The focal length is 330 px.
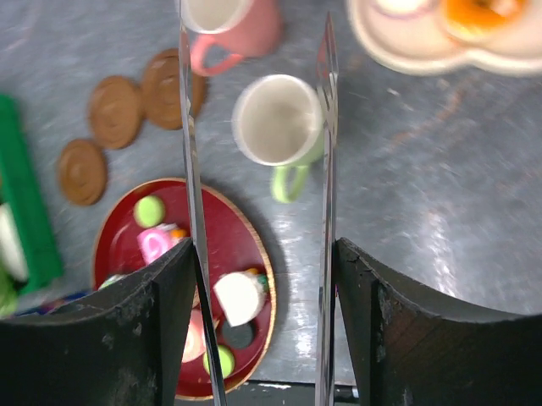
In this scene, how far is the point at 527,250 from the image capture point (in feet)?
1.036

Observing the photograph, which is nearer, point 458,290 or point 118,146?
point 458,290

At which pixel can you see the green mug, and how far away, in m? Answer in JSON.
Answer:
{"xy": [275, 122], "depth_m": 0.358}

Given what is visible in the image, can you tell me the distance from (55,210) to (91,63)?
25.6cm

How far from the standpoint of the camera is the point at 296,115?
37.8 cm

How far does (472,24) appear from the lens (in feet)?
0.963

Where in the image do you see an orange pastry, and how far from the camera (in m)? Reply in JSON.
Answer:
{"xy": [478, 13], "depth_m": 0.291}

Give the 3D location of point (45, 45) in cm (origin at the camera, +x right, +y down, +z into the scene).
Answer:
(-38.4, -27.2, 56.2)

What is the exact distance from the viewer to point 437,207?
13.54 inches

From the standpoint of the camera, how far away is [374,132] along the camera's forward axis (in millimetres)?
364

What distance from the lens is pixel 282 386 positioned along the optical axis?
42.2cm

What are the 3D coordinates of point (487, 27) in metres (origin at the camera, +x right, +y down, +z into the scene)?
(0.192, -0.156, 0.289)

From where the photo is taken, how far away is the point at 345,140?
1.237ft

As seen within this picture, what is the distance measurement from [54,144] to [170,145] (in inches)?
9.80

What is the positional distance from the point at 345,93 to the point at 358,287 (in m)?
0.311

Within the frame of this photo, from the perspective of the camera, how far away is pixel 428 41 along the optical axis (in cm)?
33.3

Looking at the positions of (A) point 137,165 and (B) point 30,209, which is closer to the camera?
(A) point 137,165

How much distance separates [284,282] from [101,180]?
326mm

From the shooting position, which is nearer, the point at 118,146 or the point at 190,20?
the point at 190,20
